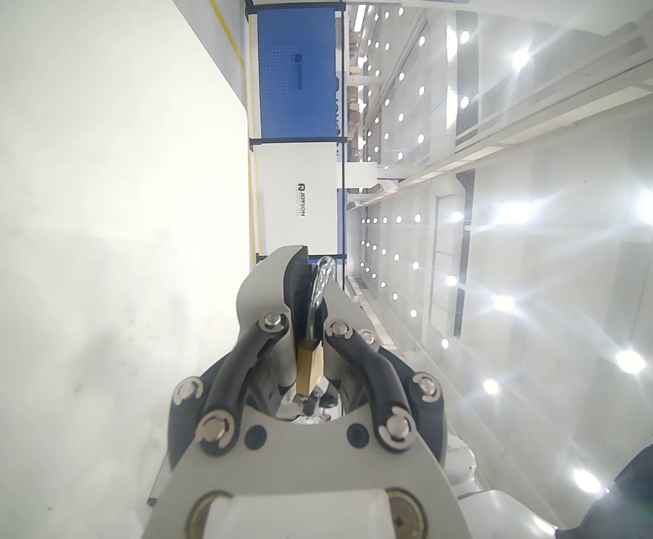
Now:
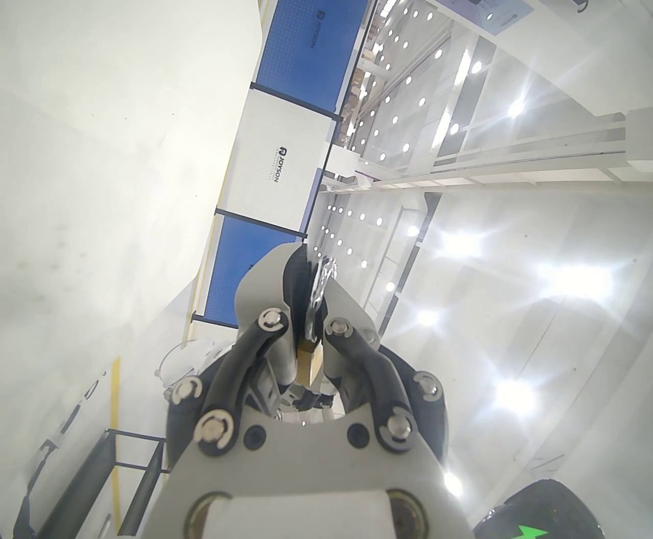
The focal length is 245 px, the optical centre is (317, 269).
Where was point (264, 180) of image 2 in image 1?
[292, 218]
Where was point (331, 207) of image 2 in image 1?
[365, 220]
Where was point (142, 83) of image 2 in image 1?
[159, 191]
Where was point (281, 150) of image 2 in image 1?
[300, 186]
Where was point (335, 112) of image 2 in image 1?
[339, 135]
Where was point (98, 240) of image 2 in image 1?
[158, 312]
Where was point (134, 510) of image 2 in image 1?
out of view
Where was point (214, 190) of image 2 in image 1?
[242, 244]
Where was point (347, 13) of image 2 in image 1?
[321, 46]
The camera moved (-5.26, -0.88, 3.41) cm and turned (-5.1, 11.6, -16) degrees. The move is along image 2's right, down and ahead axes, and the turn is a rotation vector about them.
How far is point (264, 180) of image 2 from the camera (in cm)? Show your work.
Match in image 1: (292, 218)
Lens distortion: small
Corrected for the turn = (292, 218) rotated by (5.1, -11.6, 16) degrees = (259, 180)
Shift in x = 259 - 264 = -5 px, too small to triangulate
Depth by eye: about 294.0 cm
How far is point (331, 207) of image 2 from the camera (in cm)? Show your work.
Match in image 1: (365, 220)
Lens distortion: small
Corrected for the turn = (365, 220) rotated by (5.1, -11.6, 16) degrees = (330, 207)
Shift in x = 330 - 331 = -1 px, too small to triangulate
Depth by eye: about 1197.9 cm
